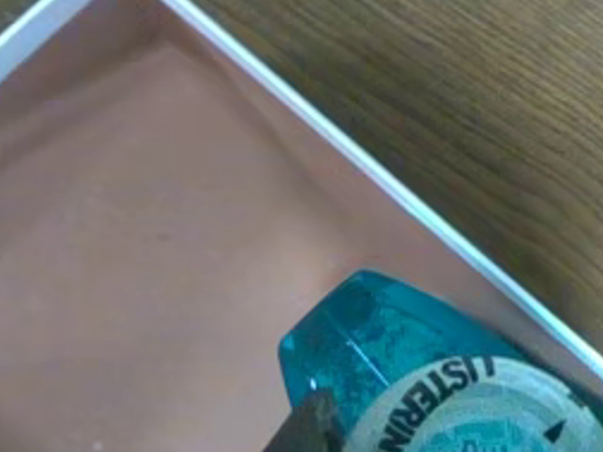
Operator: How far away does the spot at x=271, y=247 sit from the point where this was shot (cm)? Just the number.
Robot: 26.5
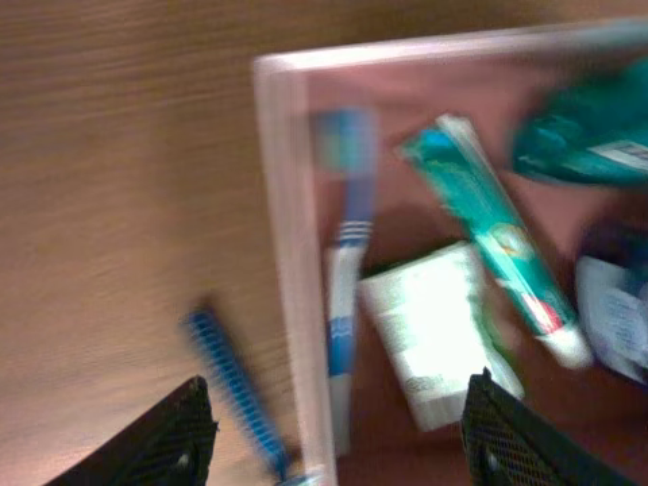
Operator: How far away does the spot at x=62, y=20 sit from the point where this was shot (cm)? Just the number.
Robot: 23.3
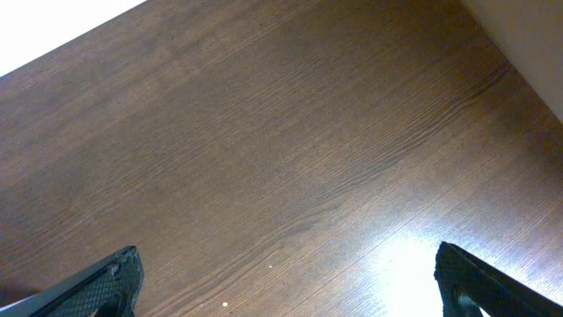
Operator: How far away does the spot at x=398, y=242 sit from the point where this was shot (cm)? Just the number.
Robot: 39.5
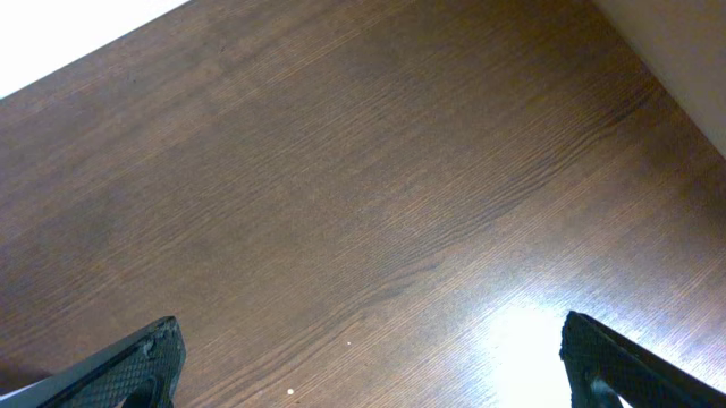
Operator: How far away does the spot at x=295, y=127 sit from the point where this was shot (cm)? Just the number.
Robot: 41.9
